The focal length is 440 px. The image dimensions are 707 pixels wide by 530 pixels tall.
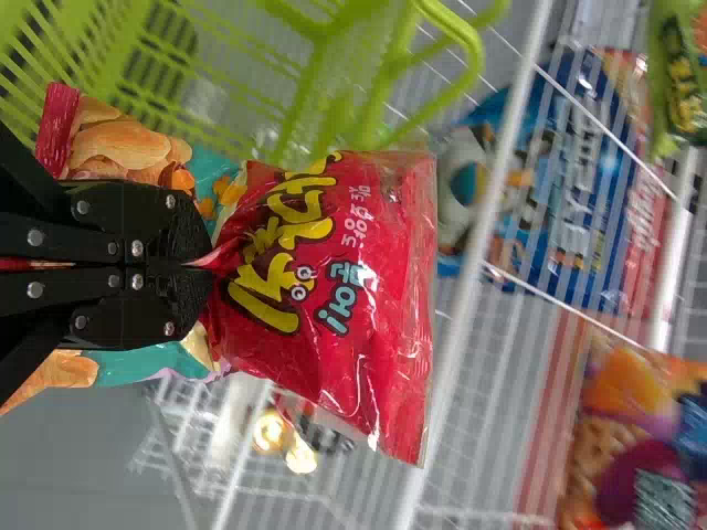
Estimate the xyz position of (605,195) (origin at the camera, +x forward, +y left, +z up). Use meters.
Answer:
(0.432, -0.247, 0.067)

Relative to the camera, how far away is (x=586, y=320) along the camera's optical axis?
364 millimetres

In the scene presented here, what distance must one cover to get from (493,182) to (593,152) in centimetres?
20.0

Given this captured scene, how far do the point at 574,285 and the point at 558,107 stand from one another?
186 millimetres

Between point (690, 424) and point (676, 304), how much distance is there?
0.581 ft

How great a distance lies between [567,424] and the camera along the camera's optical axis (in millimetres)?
343

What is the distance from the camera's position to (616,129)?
432 millimetres

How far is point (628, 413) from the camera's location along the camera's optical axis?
31.4cm

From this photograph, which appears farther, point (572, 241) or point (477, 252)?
point (572, 241)

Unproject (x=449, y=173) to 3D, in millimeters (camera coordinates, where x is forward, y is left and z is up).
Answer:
(522, -108, 106)

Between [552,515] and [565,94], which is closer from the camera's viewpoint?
[552,515]

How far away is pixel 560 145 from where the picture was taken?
44.8 cm

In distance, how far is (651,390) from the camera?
310 mm

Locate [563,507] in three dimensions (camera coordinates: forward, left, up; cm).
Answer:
(32.8, -15.6, -18.7)

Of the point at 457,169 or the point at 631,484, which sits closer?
the point at 631,484

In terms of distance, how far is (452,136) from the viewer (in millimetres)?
538

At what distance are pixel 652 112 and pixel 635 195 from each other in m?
0.080

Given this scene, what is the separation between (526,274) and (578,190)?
9.9 centimetres

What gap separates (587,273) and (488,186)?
198 mm

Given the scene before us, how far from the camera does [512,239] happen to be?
1.517ft

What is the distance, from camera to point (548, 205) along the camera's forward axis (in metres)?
0.448
